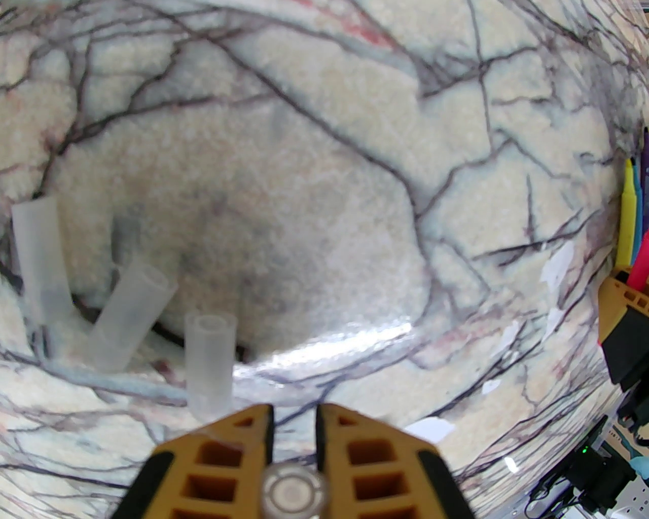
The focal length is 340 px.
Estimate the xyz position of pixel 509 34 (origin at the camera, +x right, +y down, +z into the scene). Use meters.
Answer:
(0.095, -0.095, 0.100)

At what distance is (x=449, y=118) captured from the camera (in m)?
0.103

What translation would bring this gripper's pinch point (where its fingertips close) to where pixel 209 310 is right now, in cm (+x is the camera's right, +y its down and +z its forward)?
(-2.1, -2.7, 0.9)

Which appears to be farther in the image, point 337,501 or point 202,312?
point 202,312

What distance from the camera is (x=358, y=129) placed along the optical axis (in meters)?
0.097

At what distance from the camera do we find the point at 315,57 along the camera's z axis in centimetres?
8.9

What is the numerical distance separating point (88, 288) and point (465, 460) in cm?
22.8

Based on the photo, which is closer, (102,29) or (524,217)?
(102,29)

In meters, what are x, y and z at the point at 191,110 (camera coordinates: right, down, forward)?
(-0.029, -0.039, 0.085)

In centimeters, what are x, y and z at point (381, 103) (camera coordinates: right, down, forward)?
(2.7, -4.6, 9.6)

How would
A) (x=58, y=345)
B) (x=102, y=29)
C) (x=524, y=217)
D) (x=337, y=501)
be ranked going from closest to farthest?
(x=337, y=501)
(x=102, y=29)
(x=58, y=345)
(x=524, y=217)

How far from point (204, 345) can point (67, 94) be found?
0.292ft

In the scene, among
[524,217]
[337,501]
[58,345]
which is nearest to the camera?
[337,501]

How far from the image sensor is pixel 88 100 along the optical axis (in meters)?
0.077

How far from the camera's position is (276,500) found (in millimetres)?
51

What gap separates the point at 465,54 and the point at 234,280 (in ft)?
0.381

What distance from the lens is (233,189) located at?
0.094 meters

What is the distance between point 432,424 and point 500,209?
107 millimetres

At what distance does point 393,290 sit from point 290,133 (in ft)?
0.205

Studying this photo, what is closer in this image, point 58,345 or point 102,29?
point 102,29

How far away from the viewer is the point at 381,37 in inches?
3.57

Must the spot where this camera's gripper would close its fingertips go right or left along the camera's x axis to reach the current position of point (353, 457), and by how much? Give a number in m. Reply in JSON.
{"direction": "right", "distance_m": 0.020}

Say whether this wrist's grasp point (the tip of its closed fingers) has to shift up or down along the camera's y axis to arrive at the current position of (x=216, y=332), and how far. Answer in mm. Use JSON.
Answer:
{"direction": "up", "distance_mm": 21}

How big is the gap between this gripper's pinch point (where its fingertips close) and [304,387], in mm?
26

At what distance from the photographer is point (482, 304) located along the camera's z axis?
127mm

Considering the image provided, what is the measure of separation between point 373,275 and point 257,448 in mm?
67

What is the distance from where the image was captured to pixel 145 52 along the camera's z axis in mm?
77
